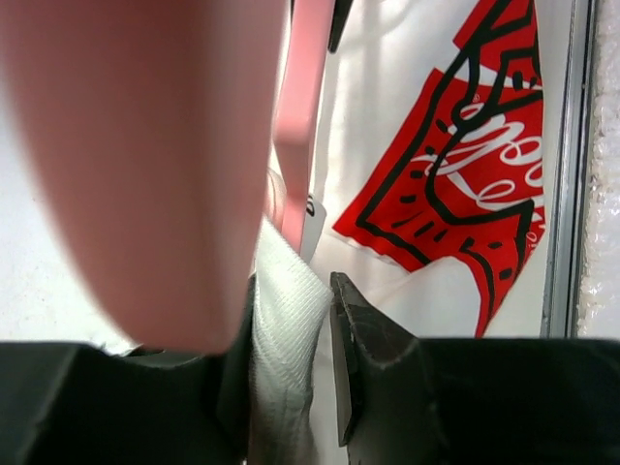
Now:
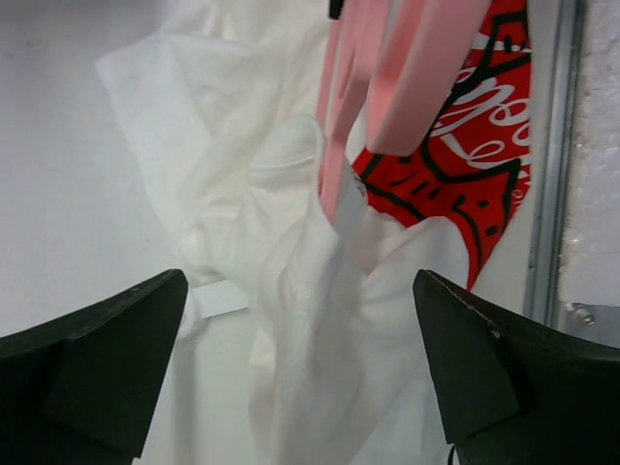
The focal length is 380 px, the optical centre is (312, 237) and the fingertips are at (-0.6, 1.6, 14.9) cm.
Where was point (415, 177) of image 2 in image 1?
[419, 218]
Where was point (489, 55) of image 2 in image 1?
[498, 92]
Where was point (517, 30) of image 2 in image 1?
[527, 66]
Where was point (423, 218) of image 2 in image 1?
[429, 261]
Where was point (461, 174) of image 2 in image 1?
[470, 216]
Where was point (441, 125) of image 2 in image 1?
[447, 163]
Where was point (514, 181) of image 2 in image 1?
[528, 224]
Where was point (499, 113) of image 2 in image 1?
[509, 152]
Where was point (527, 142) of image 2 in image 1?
[540, 183]
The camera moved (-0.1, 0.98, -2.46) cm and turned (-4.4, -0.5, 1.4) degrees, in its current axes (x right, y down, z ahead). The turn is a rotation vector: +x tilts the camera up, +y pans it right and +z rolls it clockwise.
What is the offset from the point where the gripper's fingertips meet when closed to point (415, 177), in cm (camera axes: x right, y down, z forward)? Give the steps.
Match in image 1: (419, 218)
Lens distortion: small
Corrected for the turn = (419, 218) rotated by (4.4, 0.5, -1.4) degrees = (423, 186)
Disparity in y = 186 - 177 = 9 px, too small to triangulate
Estimated depth ~ 28.4 cm
Right of the camera = (x - centre x) * depth / focal length = (415 - 312) * 28.4 / 380 = 7.7 cm
Down from the camera = (y - centre y) * depth / focal length = (177 - 237) * 28.4 / 380 = -4.5 cm
Offset = (right, down, depth) - fingertips = (7.7, -4.5, 28.4) - (-0.6, 1.6, 14.9) = (8.3, -6.1, 13.5) cm
Between the fingers? no
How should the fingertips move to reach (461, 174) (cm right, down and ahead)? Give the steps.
Match in image 1: (470, 216)
Lens distortion: small
Corrected for the turn = (470, 216) rotated by (4.4, 0.5, -1.4) degrees = (474, 182)
Disparity in x = 474 - 461 = 13 px
Pixels from centre = 474 - 312 = 162 px
Depth = (focal length * move right - pixels from centre * move ahead) / disparity = (380 * (-0.1) - 162 * (-2.46)) / 13 = (-38 - (-398.52)) / 13 = 360.52 / 13 = 27.7 cm
Right of the camera = (x - centre x) * depth / focal length = (461 - 312) * 27.7 / 380 = 10.9 cm
Down from the camera = (y - centre y) * depth / focal length = (174 - 237) * 27.7 / 380 = -4.6 cm
Offset = (right, down, depth) - fingertips = (10.9, -4.6, 27.7) - (-0.6, 1.6, 14.9) = (11.5, -6.2, 12.8) cm
Between the fingers? no
